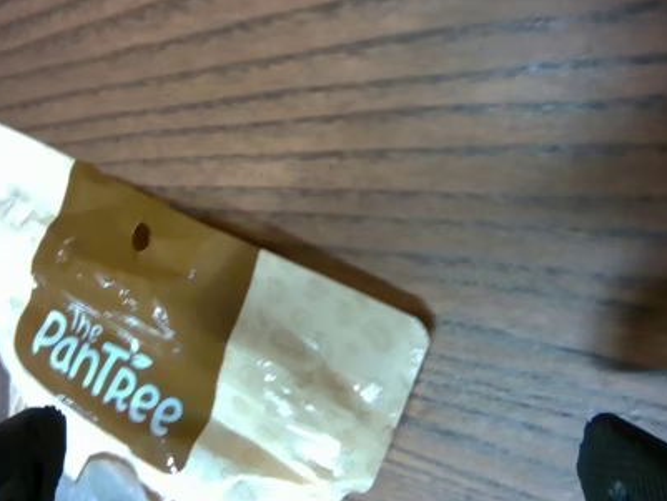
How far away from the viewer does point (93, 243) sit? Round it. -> Approx. 14 cm
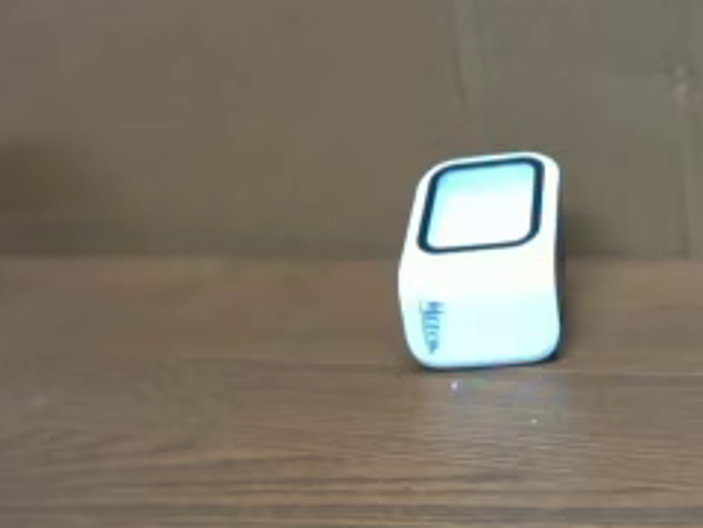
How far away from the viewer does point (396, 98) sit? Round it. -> Approx. 69 cm
